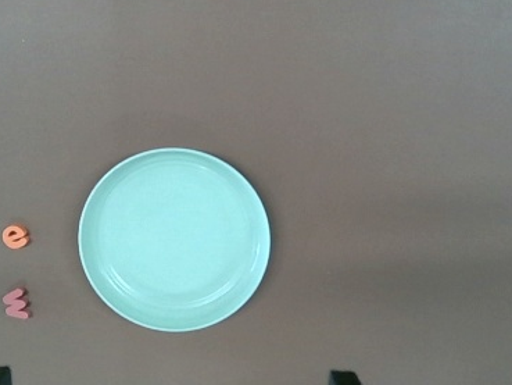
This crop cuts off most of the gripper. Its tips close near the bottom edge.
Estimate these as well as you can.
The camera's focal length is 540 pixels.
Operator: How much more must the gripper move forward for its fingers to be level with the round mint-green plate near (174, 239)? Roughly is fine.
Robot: 0.41 m
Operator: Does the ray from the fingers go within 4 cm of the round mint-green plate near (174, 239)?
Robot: No
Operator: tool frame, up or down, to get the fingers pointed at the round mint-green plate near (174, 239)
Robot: Down
